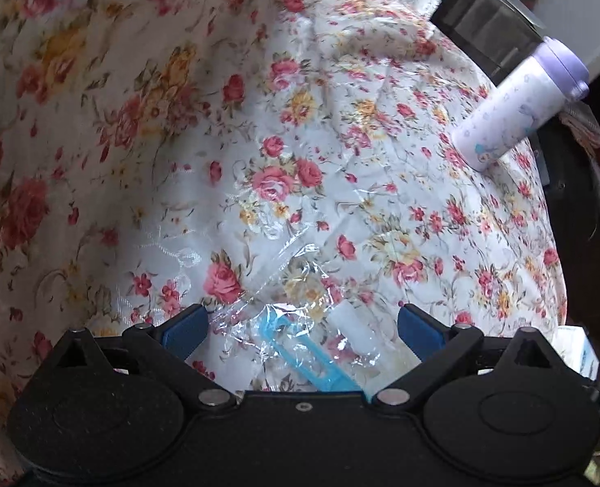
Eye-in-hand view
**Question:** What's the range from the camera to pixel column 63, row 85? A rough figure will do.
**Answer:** About 7 cm from the camera.

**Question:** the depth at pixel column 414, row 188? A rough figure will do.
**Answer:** Maybe 24 cm.

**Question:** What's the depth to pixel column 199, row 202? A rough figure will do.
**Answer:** Approximately 16 cm.

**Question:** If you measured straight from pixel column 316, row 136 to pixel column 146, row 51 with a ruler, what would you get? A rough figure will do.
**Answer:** 14 cm

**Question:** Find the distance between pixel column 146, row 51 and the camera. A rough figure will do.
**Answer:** 10 cm, roughly.

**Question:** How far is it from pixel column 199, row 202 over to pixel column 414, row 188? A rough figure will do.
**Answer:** That's roughly 17 cm.

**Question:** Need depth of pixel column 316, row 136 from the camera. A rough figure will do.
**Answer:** Estimated at 22 cm.

